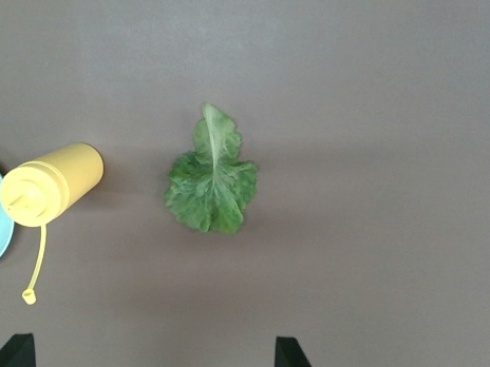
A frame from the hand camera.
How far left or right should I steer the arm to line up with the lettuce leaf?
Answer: 4.6 cm right.
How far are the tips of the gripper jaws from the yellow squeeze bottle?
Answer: 27.1 cm.
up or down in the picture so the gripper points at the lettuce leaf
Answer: Up.
